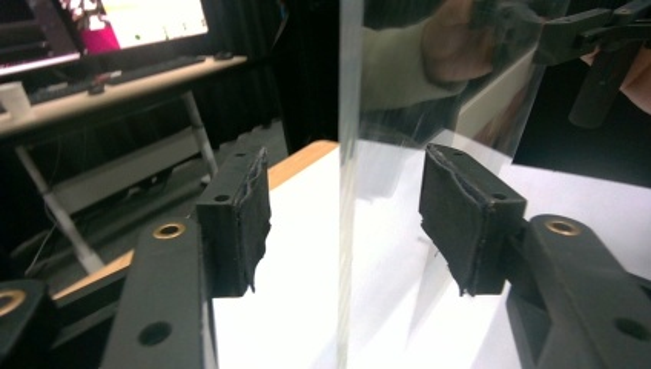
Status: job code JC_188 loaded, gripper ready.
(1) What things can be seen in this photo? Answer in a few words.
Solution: Gripper jaws, clear panel, white surface, desk, screens, part of a hand
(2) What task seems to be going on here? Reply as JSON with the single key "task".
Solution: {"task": "gripping a clear upright panel"}
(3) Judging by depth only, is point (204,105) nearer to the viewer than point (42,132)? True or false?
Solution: False.
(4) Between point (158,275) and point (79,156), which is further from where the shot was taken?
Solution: point (79,156)
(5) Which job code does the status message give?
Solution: The job code is JC_188.
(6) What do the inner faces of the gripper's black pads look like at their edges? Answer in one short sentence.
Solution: The black pads have rough, ragged edges.
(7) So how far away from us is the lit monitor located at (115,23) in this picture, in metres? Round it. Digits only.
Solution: 1.4
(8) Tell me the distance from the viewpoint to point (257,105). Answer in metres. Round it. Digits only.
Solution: 2.8
